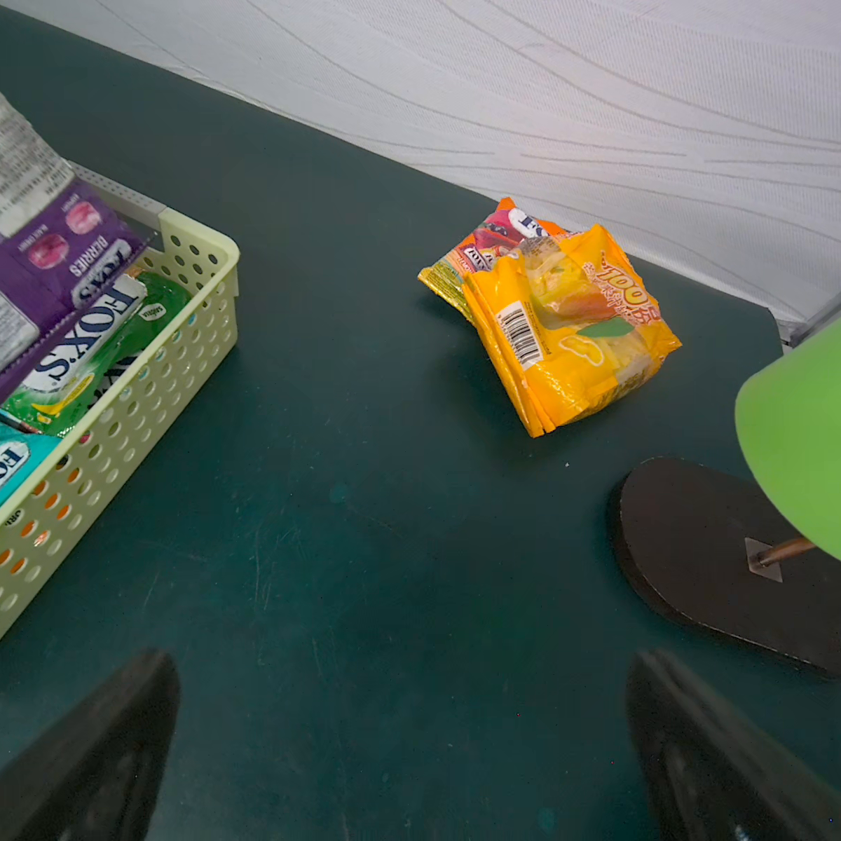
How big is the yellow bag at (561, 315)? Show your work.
Physical size ≈ 14.5 cm
Opposite edges: (520, 246), (612, 401)
Size in the image = sqrt((612 - 520)^2 + (401 - 246)^2) = 180 px
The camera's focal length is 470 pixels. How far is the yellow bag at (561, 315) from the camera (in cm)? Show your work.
Depth = focal length * physical size / size in the image = 470 * 14.5 / 180 = 37.9 cm
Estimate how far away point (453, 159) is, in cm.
54.0
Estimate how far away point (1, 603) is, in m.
0.24
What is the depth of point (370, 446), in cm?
36.0
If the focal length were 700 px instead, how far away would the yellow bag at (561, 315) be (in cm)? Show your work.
Depth = focal length * physical size / size in the image = 700 * 14.5 / 180 = 56.4 cm
